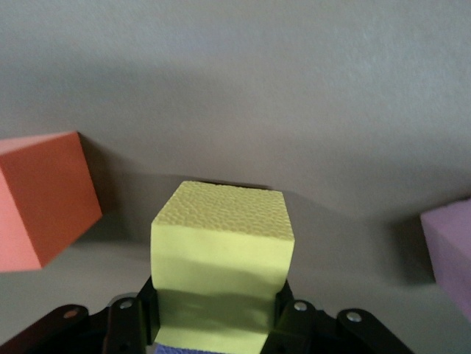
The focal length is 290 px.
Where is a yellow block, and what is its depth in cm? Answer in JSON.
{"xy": [223, 239], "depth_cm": 11.7}
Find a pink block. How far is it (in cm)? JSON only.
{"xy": [447, 224], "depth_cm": 16.5}
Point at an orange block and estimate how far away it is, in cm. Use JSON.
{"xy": [49, 206], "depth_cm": 14.9}
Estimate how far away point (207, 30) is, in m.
0.153
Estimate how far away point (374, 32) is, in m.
0.148
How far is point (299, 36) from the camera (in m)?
0.151
